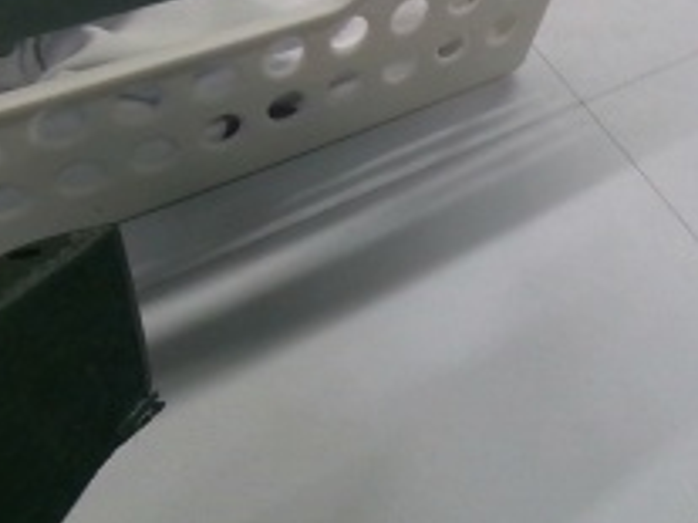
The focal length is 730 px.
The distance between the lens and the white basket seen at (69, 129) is 5.7 inches.
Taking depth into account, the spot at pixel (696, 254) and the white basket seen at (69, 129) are 5.7 inches apart.
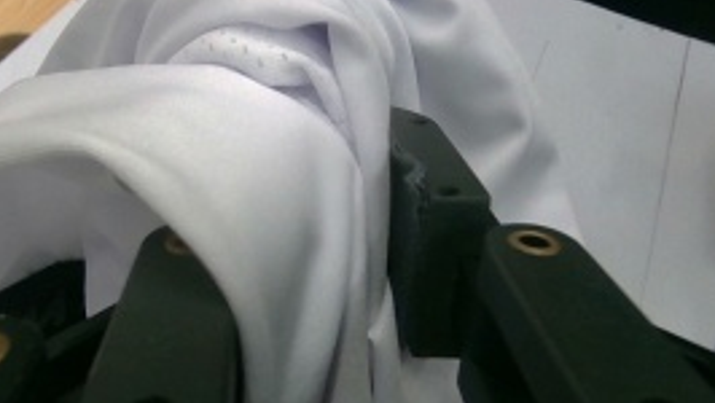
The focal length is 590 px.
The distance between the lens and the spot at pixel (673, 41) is 17.8 inches.
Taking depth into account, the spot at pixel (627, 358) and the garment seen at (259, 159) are 2.0 inches apart.
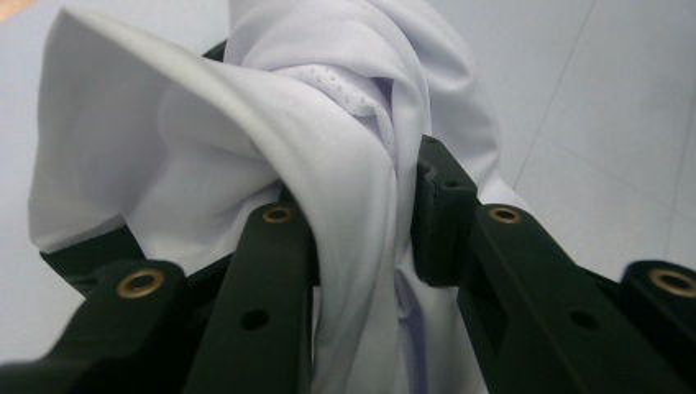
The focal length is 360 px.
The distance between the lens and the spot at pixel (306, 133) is 3.3 inches.
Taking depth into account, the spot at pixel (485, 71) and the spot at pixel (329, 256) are 8.5 inches apart.
